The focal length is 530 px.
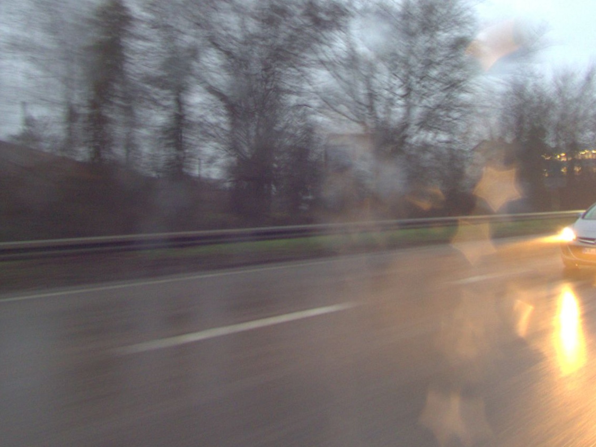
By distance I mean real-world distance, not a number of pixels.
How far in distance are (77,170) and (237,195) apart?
559cm

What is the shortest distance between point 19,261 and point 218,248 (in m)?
4.71

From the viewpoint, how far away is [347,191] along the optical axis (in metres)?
20.1

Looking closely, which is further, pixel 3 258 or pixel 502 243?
pixel 502 243

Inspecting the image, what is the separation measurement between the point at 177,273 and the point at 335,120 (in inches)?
591

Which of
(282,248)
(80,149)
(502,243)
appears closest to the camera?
(80,149)

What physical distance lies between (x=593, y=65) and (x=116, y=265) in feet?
115

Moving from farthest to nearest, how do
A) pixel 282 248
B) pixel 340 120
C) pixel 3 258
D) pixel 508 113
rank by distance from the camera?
pixel 508 113 → pixel 340 120 → pixel 282 248 → pixel 3 258

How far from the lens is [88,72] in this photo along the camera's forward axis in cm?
1259

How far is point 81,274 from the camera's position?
355 inches

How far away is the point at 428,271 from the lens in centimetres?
1045

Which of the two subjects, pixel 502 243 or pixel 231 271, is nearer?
pixel 231 271

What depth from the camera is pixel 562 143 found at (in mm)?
35517

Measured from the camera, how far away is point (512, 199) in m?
28.8

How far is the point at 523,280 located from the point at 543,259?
350 cm

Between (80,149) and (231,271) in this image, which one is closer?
(231,271)

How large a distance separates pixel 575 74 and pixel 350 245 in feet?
98.6

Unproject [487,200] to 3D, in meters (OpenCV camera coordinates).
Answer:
(9.59, -1.15, 27.48)

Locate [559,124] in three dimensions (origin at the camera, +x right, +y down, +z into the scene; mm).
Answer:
(16041, -5935, 33305)

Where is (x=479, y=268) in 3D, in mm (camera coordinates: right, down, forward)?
(3548, 840, 10708)

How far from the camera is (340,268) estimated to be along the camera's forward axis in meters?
10.7

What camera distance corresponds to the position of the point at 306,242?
570 inches

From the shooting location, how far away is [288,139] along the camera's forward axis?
2049cm
